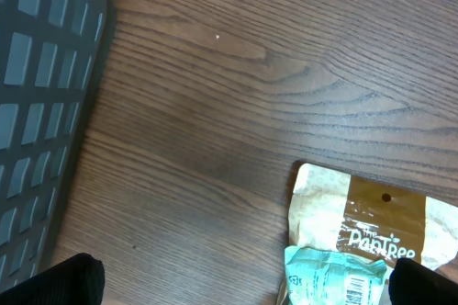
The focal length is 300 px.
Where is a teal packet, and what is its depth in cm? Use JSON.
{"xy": [336, 283], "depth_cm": 23.6}
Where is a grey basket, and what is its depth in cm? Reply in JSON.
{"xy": [24, 42], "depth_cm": 14.7}
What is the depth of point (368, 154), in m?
0.264
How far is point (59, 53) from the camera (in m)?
0.179
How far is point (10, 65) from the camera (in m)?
0.143
